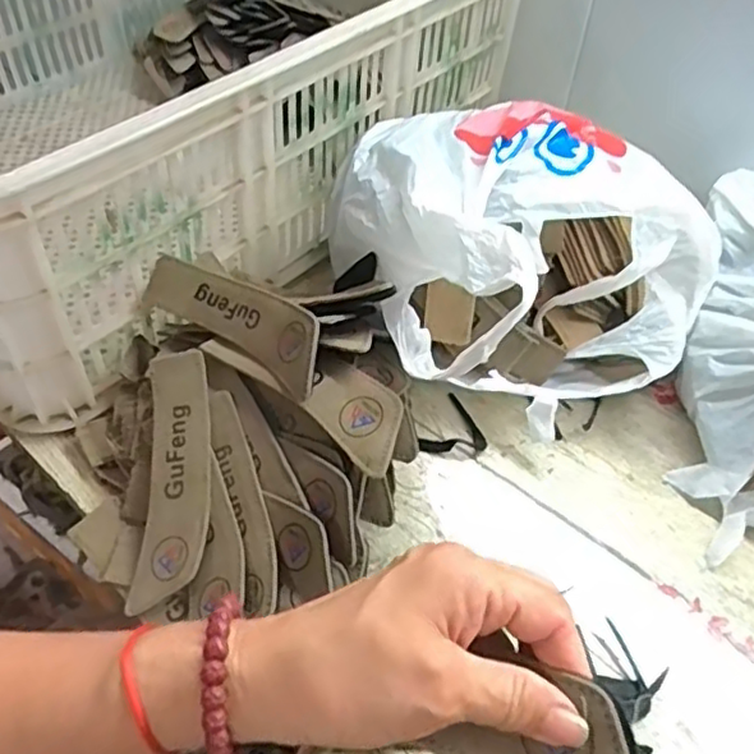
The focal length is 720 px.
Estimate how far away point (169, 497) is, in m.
0.427
